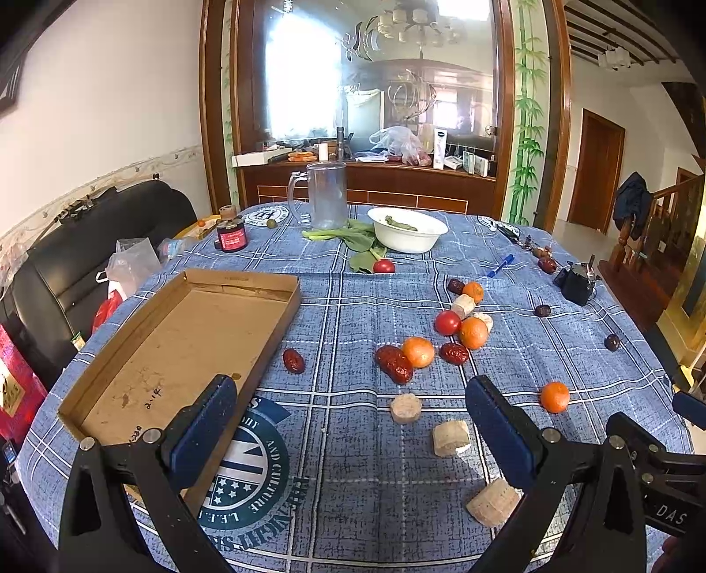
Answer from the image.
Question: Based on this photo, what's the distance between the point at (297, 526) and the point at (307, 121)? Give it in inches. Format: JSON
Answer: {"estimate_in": 58.2}

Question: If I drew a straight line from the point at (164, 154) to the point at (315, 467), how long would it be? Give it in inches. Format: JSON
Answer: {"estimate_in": 68.1}

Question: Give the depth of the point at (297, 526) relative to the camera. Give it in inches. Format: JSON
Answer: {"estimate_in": 5.5}

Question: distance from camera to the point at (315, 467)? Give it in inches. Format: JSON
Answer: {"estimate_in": 7.2}

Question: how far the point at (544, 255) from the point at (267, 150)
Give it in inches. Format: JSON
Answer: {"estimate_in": 48.0}

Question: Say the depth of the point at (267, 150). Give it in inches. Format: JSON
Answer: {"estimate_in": 44.3}

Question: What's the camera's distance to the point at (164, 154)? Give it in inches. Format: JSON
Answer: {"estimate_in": 45.0}

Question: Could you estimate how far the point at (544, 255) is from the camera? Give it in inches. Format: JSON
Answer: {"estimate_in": 18.6}

